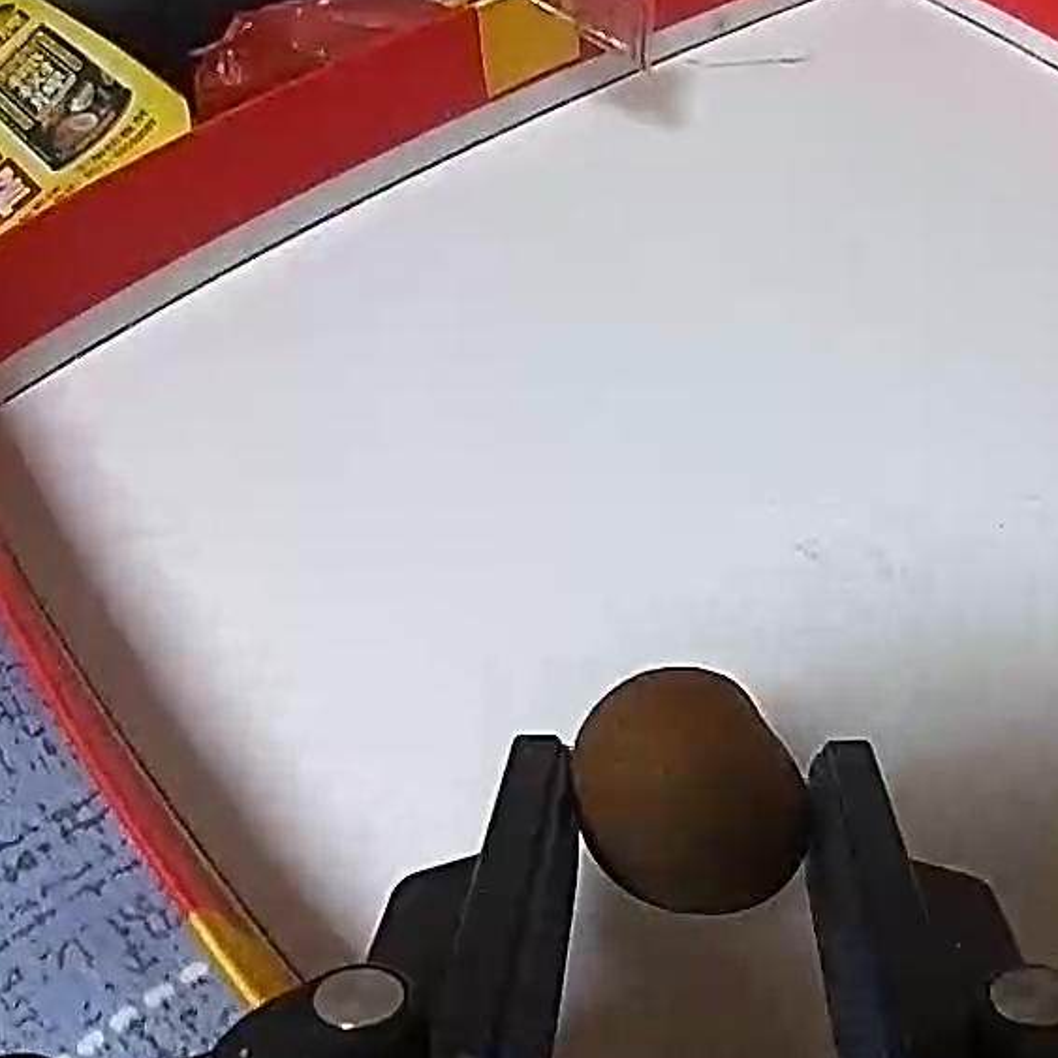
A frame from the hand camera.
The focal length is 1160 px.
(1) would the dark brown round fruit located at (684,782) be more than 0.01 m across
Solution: yes
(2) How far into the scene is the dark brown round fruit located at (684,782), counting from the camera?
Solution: 4.3 in
